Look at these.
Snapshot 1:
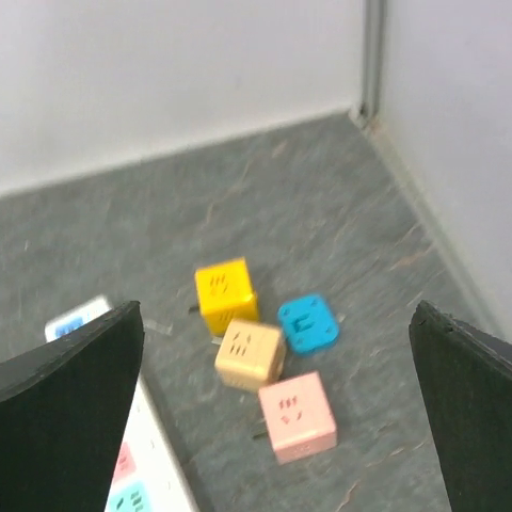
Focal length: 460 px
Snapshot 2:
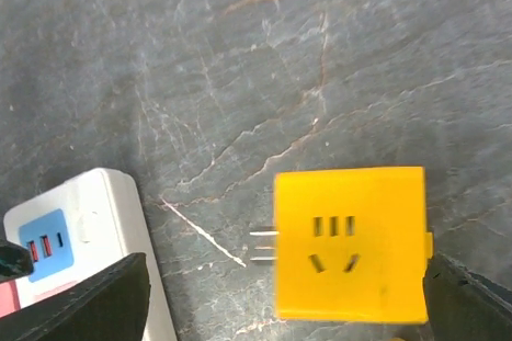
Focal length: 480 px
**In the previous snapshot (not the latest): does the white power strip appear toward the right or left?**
Left.

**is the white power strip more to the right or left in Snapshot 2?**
Left.

